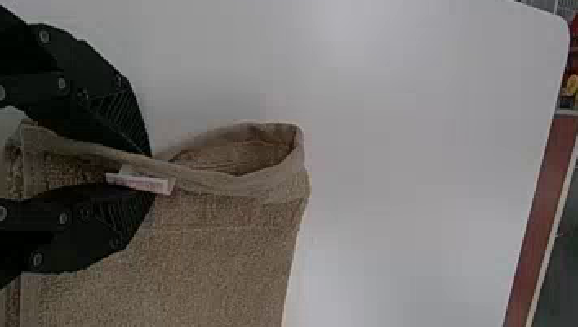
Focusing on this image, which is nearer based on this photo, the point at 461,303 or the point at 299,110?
the point at 299,110

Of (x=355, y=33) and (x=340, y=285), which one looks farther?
(x=340, y=285)

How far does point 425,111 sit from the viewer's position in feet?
0.938

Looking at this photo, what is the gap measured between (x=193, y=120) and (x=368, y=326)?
9.35 inches

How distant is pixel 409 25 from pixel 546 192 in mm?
2578

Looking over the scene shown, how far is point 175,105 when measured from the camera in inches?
7.21

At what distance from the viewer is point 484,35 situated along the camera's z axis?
30.2cm

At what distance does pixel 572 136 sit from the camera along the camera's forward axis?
2310 mm

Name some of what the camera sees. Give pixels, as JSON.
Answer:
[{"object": "white tag", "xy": [141, 180]}, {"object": "towel", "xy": [180, 273]}]

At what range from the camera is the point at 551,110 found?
388mm

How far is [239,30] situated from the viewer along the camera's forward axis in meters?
0.192

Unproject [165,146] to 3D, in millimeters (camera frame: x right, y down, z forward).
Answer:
(-66, -9, 186)

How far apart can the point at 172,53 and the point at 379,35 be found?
142 millimetres

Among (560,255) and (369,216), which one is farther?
(560,255)

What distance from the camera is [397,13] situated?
9.75 inches

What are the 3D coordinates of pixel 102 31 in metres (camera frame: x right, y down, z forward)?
(-0.088, -0.062, 0.158)

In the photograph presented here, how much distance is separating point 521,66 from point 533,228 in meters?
2.450

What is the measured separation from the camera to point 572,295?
9.656ft
